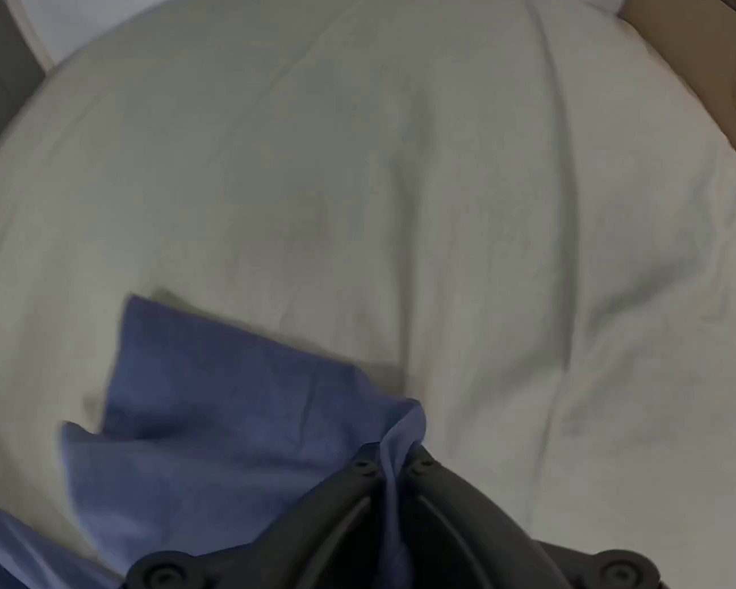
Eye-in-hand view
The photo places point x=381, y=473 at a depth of 86 millimeters.
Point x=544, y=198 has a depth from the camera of 164 millimeters.
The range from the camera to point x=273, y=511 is 110 millimeters.
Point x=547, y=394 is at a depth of 125 millimeters.
